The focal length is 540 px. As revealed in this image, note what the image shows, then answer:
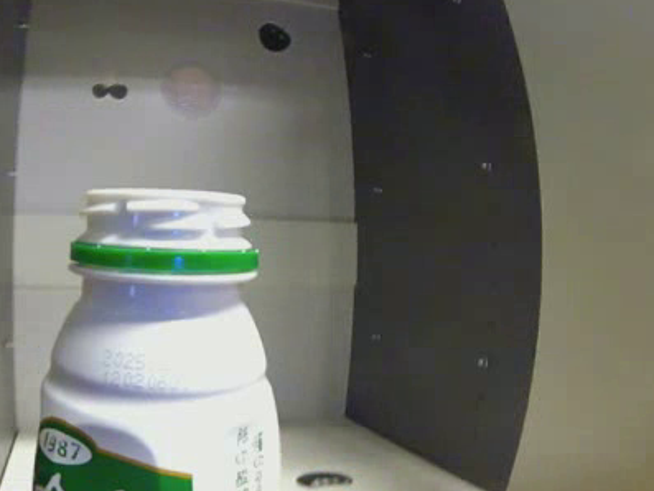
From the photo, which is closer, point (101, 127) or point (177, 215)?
point (177, 215)

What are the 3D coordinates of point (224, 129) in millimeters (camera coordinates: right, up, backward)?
(-93, 127, -489)

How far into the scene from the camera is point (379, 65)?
0.485 metres

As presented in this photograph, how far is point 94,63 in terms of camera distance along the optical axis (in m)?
0.430

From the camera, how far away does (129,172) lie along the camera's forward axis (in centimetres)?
44.0

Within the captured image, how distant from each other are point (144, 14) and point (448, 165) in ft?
1.083

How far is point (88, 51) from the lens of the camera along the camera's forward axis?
428mm

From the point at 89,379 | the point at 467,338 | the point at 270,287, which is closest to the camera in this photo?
the point at 89,379

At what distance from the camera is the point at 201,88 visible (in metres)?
0.481

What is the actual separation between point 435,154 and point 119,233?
358 millimetres

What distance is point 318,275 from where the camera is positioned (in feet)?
1.738

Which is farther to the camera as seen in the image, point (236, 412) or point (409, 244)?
point (409, 244)

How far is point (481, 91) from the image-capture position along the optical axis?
0.363 m

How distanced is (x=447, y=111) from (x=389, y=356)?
237 mm

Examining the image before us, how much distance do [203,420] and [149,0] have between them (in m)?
0.508

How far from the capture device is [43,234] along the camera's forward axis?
40.6 cm

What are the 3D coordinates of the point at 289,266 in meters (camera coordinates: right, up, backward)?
(-0.036, -0.023, -0.513)

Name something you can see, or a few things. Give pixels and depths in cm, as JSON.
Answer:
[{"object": "white bottle", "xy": [155, 437], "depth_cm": 8.3}, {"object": "open grey cabinet", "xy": [427, 206], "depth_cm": 42.7}]
